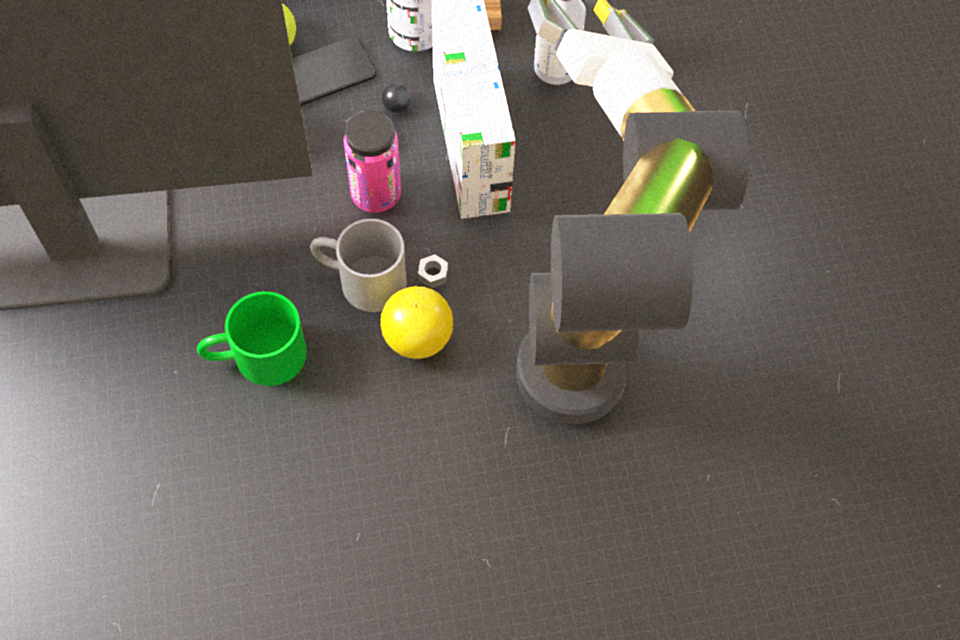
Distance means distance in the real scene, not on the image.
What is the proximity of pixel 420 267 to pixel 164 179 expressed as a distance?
1.011 ft

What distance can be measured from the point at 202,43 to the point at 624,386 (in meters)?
0.580

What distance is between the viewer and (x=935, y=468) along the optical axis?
1.398 meters

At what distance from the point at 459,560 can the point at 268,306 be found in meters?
0.358

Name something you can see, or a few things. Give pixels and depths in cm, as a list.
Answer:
- phone (332,69): 162.4 cm
- jar (372,161): 143.4 cm

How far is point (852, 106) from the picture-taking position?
1623mm

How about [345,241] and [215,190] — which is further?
[215,190]

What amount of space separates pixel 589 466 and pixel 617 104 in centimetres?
40.0

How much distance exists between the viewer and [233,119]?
52.42 inches

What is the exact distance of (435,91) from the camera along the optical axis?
1621mm

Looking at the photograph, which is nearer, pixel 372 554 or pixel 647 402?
pixel 372 554

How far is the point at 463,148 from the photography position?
1.402 m

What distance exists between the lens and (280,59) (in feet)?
4.118

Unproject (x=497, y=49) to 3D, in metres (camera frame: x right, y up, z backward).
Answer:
(0.023, 0.356, -1.654)

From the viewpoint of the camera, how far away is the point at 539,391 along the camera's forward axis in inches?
54.86

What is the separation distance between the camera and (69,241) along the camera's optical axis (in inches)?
57.15

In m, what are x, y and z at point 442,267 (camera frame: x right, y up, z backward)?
(-0.044, 0.062, -1.484)

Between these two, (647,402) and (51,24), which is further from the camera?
(647,402)
